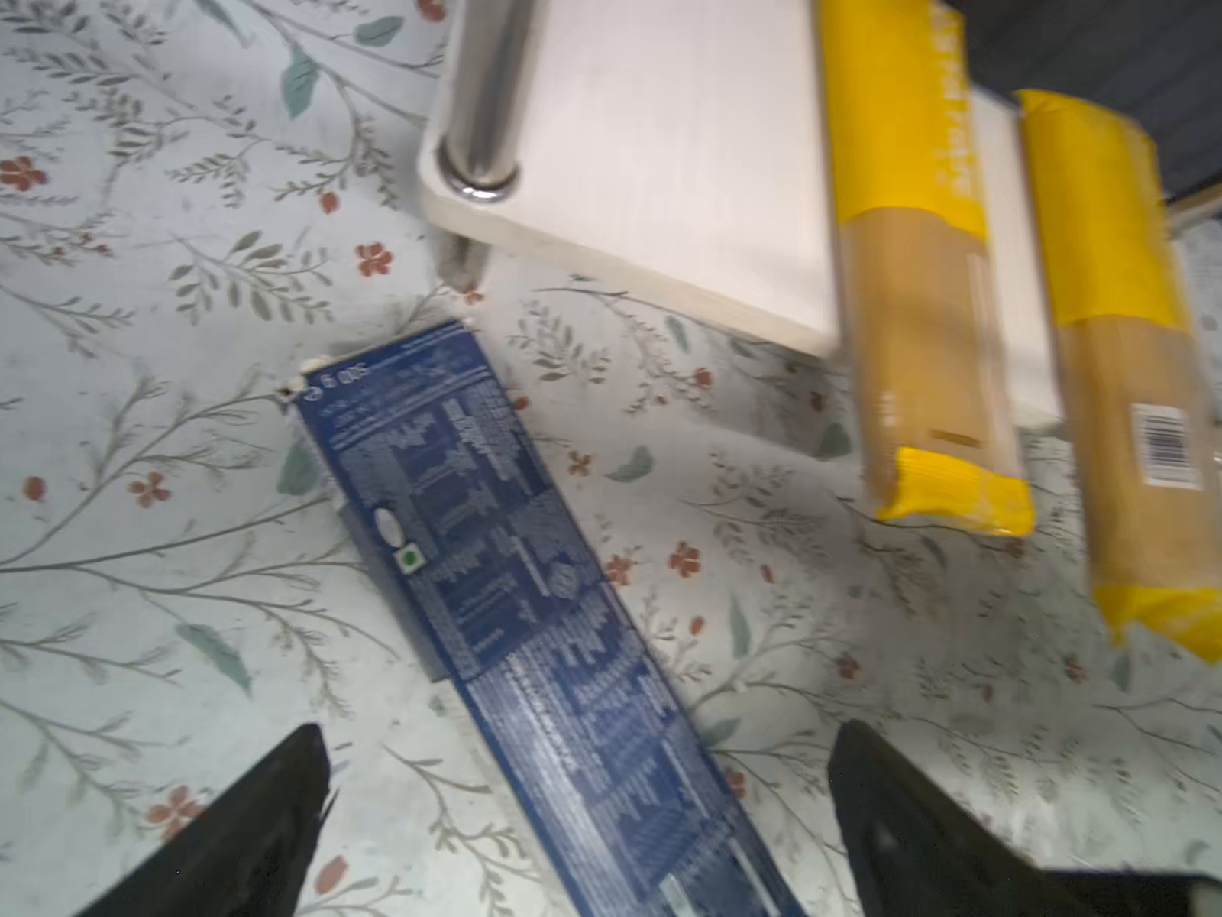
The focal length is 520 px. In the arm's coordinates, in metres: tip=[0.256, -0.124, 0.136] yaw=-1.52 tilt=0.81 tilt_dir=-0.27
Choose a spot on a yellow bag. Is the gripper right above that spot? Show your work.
Yellow bag: pixel (1166, 578)
Going straight down, the gripper lands at: (487, 697)
Error right in the picture ≈ 0.298 m
Error up in the picture ≈ 0.038 m
Picture right, in the arm's axes = (cos(yaw), sin(yaw)) = (cos(-1.52), sin(-1.52)) = (0.051, -0.999)
Picture up, in the arm's axes = (-sin(yaw), cos(yaw)) = (0.999, 0.051)
Move = error right * picture right + error up * picture up = 0.298 * (0.051, -0.999) + 0.038 * (0.999, 0.051) = (0.053, -0.296) m
Target = tip + move = (0.256, -0.124) + (0.053, -0.296) = (0.309, -0.420) m
Length of the move = sqrt(0.053^2 + (-0.296)^2) = 0.301 m
Lined up (within 0.02 m)? 0.301 >= 0.02, so no
